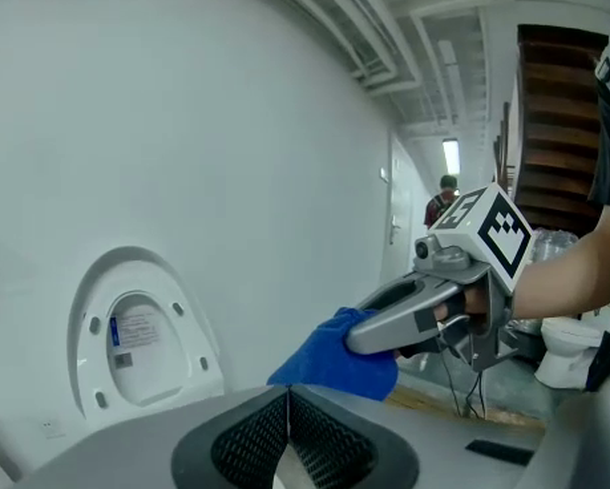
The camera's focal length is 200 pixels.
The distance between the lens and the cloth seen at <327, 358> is 14.6 centimeters.
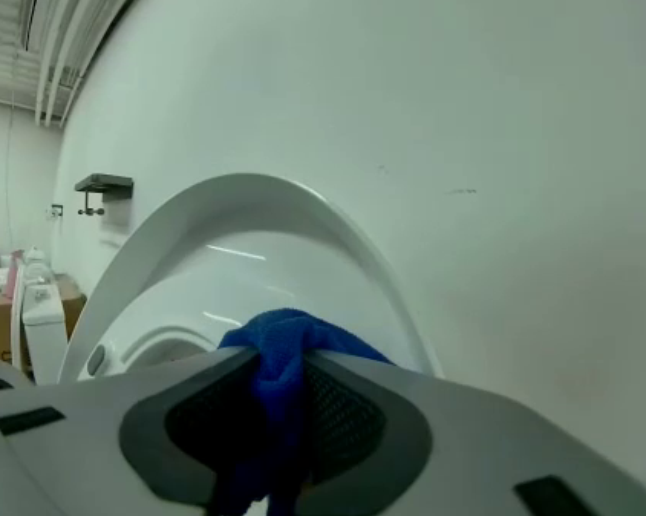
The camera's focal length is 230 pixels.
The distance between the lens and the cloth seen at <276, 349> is 10.0 centimeters.
